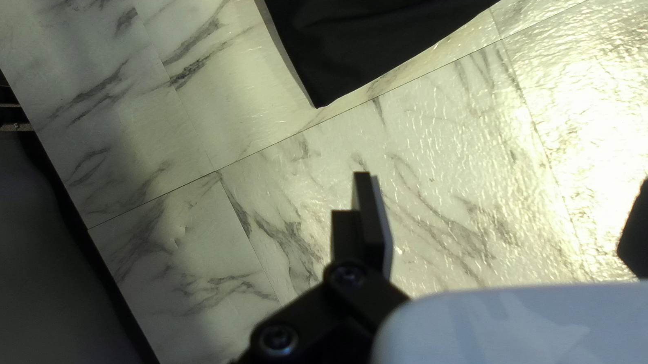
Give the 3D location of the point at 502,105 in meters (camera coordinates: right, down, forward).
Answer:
(0.171, -0.073, 0.437)

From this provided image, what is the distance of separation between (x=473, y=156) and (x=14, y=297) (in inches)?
17.50

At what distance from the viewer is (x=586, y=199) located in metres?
0.445

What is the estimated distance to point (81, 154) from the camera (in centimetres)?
46.2

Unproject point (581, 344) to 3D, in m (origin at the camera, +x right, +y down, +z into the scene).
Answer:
(0.041, 0.026, 0.071)

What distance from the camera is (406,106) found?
44.2 centimetres

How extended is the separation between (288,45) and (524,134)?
241 millimetres

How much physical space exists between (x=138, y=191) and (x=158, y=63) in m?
0.132

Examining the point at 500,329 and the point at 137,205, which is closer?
the point at 500,329

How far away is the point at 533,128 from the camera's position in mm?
438

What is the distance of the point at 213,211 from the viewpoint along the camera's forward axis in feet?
1.520

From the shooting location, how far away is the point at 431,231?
1.496 feet

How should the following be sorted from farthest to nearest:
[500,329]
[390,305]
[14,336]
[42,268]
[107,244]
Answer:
[107,244] → [42,268] → [14,336] → [390,305] → [500,329]

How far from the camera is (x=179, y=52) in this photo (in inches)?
17.52

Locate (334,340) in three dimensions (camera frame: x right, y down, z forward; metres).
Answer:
(0.002, 0.036, 0.102)

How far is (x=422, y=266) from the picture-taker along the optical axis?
0.461 meters

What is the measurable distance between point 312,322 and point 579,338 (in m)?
0.052

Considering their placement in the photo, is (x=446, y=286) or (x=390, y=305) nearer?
(x=390, y=305)

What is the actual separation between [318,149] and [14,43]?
0.324 meters

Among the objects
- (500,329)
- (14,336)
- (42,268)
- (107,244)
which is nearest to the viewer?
(500,329)

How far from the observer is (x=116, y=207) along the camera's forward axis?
467mm

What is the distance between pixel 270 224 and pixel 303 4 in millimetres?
213
